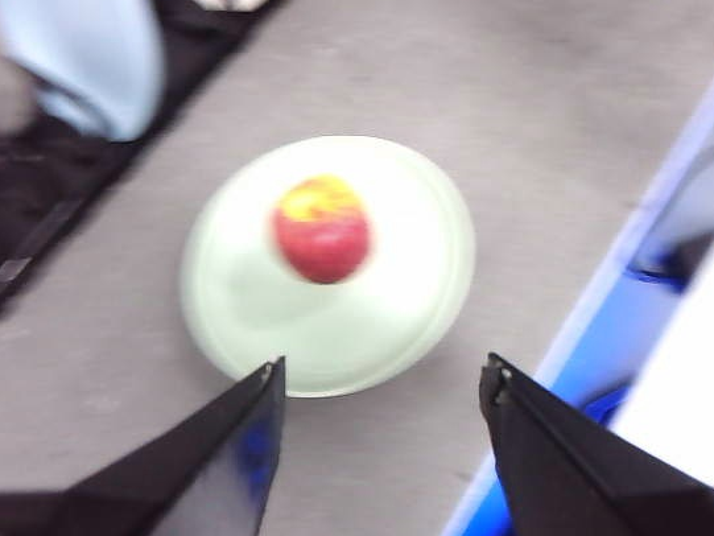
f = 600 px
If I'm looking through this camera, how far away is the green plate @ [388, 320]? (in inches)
16.6 inches
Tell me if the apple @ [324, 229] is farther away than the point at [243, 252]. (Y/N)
N
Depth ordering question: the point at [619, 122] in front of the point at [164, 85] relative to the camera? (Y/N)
Y
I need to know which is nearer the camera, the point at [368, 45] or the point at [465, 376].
the point at [465, 376]
